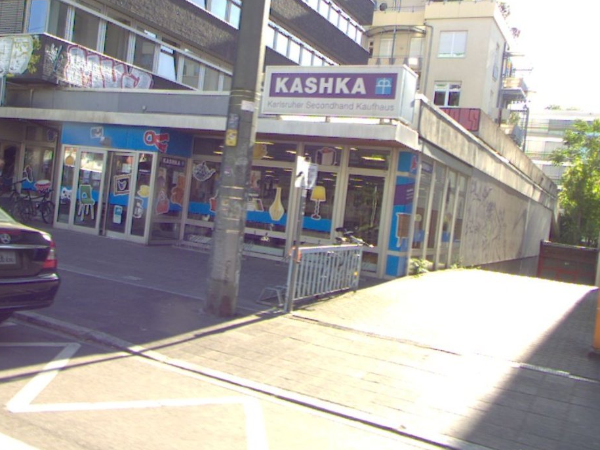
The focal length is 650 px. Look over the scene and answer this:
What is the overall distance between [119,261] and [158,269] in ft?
3.40

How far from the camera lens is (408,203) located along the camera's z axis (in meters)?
14.3

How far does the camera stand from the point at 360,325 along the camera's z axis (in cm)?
956

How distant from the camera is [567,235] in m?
51.2

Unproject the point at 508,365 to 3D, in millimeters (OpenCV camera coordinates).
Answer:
(2466, 1611, 8145)

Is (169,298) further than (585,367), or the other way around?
(169,298)

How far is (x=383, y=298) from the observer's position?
1210cm

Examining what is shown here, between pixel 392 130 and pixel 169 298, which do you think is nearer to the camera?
pixel 169 298

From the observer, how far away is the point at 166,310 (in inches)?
347

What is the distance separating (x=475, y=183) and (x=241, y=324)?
13.6 meters

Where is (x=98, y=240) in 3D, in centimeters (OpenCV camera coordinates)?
(-510, 38, 1586)

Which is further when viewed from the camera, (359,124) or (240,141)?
(359,124)

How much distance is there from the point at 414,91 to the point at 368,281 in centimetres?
400

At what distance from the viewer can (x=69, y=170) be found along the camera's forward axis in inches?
660

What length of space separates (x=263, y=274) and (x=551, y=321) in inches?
216

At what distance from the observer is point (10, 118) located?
55.9 feet

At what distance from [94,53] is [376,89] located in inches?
532

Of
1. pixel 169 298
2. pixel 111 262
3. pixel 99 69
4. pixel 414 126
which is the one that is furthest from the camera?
pixel 99 69

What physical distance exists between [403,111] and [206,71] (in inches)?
718

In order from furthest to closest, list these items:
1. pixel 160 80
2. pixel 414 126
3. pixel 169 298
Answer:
pixel 160 80, pixel 414 126, pixel 169 298

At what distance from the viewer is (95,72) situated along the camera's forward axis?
1970 centimetres

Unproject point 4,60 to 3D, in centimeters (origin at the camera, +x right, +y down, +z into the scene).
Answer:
(-879, -473, 1831)

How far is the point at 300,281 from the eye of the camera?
31.0 ft
